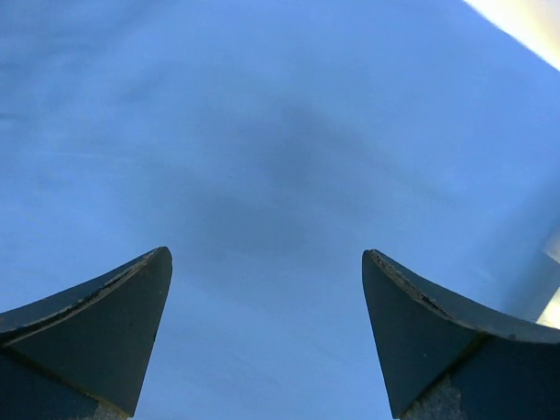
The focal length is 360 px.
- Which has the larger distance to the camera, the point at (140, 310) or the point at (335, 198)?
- the point at (335, 198)
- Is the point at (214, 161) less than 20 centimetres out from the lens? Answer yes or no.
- no
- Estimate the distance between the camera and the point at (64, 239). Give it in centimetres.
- 27.1 centimetres
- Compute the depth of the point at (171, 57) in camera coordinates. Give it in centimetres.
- 25.5 centimetres
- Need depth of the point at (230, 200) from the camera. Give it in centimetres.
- 27.7 centimetres
